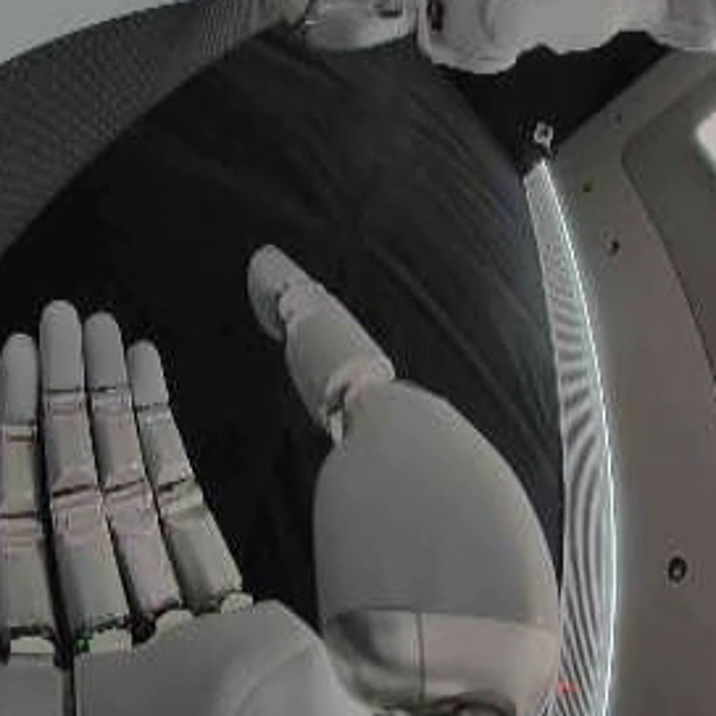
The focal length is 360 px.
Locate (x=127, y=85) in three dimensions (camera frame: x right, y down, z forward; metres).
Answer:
(-0.191, -0.208, 0.243)

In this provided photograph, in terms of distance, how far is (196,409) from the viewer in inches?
21.12

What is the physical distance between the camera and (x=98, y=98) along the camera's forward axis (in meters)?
0.210

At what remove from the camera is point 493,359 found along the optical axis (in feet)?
4.391

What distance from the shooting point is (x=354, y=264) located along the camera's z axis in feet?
3.140

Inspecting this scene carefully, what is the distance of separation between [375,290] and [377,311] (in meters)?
0.055

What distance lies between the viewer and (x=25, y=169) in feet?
0.525

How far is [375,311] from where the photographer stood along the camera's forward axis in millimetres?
937

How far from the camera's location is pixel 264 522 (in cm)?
55.0

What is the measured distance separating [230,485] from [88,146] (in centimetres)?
44.4

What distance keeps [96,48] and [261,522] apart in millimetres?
553

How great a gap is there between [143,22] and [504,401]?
4.351 ft

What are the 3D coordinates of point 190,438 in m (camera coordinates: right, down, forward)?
(-0.262, 0.101, 0.511)

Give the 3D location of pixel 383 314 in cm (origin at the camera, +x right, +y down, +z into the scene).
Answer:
(6.7, -9.2, 95.7)

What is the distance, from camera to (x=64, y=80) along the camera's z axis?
0.512ft

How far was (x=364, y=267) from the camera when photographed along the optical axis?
3.222 ft
